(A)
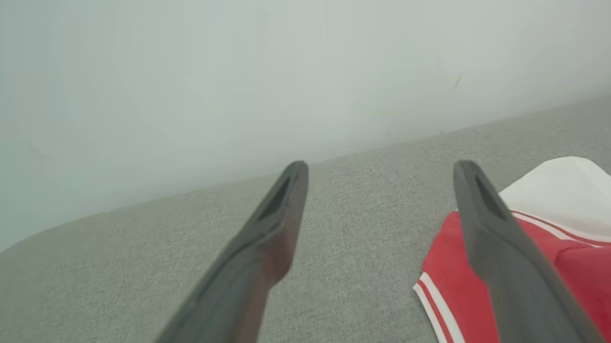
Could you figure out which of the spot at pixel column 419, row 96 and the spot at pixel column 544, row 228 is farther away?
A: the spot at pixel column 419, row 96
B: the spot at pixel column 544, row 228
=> A
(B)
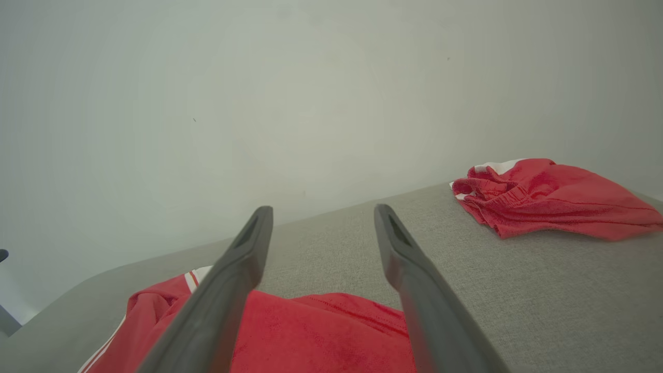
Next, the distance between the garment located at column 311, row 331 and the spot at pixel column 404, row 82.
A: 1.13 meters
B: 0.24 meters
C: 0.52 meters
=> C
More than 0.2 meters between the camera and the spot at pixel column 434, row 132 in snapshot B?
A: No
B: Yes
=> B
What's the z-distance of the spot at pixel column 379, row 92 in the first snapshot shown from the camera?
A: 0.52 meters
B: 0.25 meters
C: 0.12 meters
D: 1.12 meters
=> A
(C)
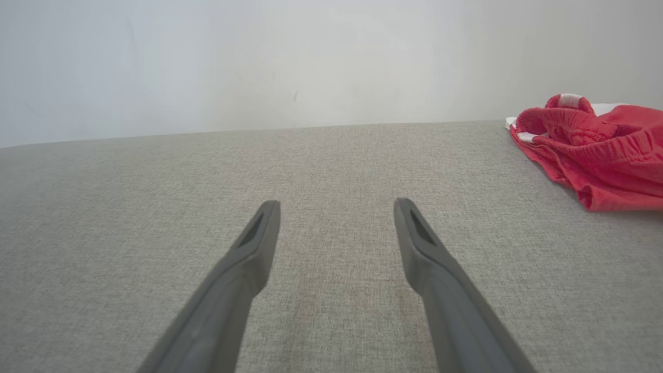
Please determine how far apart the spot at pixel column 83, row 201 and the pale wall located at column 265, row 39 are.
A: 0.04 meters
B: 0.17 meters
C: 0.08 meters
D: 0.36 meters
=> D
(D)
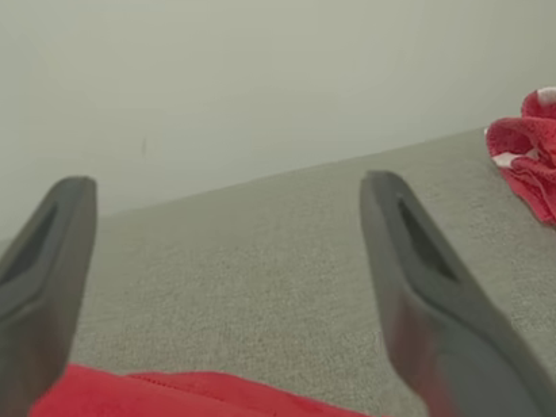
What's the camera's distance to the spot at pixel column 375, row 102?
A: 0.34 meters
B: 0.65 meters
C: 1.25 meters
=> B
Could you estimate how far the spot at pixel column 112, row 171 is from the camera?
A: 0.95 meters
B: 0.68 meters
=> B
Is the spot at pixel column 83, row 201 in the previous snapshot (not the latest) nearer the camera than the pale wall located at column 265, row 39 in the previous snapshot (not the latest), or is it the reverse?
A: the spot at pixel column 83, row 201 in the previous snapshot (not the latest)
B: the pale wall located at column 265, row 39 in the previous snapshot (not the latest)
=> A
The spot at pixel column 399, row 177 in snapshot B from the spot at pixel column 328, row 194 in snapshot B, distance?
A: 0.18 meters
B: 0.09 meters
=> A
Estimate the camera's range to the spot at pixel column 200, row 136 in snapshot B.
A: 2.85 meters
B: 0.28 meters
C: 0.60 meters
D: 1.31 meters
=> C
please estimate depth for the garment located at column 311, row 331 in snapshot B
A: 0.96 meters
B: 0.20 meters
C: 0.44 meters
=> B
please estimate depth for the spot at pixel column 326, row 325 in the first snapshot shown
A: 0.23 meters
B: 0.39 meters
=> A
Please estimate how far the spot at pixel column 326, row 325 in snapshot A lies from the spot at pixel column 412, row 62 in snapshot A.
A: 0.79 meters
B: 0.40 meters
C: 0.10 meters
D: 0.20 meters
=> B
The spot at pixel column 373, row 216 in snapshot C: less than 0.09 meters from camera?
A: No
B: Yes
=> A
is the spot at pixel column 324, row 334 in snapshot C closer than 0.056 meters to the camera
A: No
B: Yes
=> A
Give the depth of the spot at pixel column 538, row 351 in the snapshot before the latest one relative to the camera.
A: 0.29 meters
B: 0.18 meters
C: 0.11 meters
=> C
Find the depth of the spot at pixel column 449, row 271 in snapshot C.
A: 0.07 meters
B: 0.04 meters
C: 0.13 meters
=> A
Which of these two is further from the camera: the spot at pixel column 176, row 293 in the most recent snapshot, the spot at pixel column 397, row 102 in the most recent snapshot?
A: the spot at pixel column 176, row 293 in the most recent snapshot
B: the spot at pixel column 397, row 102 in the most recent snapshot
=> B
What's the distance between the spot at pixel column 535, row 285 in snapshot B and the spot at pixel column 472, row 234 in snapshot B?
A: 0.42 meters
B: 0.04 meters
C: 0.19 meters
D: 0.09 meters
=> D
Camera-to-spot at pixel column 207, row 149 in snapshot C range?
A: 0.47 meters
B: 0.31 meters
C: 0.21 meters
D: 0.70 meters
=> B
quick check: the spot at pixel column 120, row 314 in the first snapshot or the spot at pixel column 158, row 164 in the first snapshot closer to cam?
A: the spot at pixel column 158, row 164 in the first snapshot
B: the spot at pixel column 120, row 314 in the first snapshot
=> B
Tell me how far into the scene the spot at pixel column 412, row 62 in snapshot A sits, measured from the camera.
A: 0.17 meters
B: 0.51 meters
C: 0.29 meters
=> B
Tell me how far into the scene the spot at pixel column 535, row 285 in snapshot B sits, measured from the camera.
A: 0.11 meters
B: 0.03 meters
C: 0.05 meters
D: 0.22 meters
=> D
